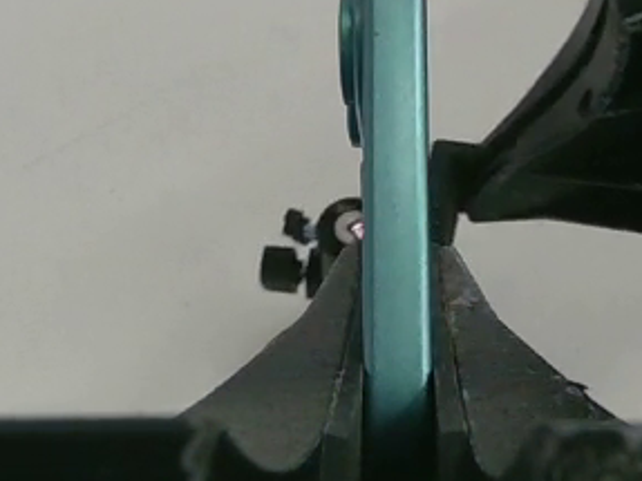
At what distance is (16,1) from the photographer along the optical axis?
2.036 ft

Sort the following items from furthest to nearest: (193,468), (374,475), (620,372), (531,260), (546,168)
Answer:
(531,260) > (620,372) > (546,168) > (374,475) > (193,468)

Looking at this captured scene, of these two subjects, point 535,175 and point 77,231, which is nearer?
point 535,175

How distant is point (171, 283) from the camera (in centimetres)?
49.7

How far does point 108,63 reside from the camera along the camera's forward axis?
0.587 metres

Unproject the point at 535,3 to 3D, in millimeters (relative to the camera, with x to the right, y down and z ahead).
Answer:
(155, -171, 612)

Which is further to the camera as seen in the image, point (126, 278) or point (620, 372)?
point (126, 278)

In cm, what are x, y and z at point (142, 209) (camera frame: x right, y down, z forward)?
(-10.2, -1.9, 52.4)

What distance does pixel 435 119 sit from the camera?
555 millimetres

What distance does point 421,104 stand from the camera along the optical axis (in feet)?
0.347

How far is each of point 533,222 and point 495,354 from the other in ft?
1.410

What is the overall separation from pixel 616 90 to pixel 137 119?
14.99 inches

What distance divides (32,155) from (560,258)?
0.321m

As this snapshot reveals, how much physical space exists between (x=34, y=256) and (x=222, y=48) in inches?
7.31

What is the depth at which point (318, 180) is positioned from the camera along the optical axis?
0.531 m

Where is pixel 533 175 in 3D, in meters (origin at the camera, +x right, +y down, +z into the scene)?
(0.071, -0.022, 0.288)

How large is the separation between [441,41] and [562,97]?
13.36 inches

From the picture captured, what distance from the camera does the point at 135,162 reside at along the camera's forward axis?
21.35 inches

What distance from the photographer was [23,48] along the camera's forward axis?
1.955 ft

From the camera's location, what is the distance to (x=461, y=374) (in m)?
0.090

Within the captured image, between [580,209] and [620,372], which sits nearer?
[580,209]

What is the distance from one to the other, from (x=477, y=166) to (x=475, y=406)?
0.231 meters

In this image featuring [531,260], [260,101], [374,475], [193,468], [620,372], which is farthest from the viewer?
[260,101]
